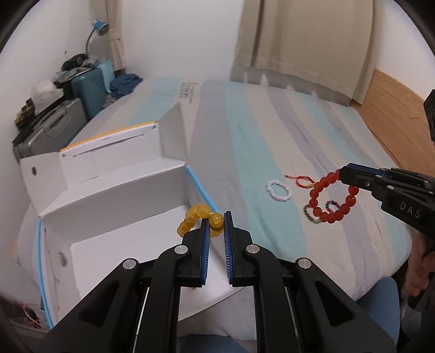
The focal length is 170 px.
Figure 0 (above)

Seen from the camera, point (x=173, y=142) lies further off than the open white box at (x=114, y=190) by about 11.9cm.
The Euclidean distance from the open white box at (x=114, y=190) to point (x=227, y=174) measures 30.2cm.
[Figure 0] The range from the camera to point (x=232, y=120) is 72.6cm.
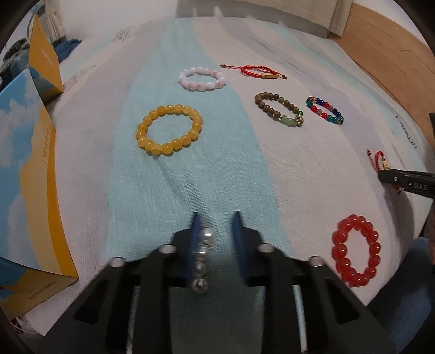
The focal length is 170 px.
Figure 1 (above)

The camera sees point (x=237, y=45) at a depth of 37.8cm.
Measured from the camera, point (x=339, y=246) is 10.6cm away.
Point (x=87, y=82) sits 23.5cm from the camera.
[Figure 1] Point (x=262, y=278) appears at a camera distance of 6.5cm.
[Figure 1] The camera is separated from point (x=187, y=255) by 7.5cm.
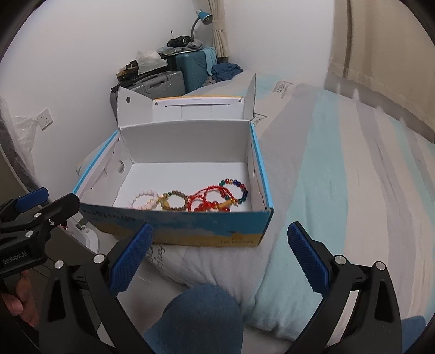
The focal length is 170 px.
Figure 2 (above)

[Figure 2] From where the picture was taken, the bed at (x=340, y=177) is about 37.7cm away.
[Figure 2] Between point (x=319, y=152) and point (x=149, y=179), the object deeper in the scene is point (x=319, y=152).
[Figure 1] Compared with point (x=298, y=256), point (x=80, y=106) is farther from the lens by 7.5cm.
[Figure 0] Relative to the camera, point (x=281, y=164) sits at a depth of 53.3cm.
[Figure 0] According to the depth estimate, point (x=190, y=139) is 58.6cm from the camera.
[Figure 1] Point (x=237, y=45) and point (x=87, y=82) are 41.5cm apart.
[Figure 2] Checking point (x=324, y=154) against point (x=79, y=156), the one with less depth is point (x=324, y=154).
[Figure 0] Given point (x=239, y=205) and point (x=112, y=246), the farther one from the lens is point (x=239, y=205).
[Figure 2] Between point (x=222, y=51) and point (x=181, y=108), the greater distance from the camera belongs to point (x=222, y=51).
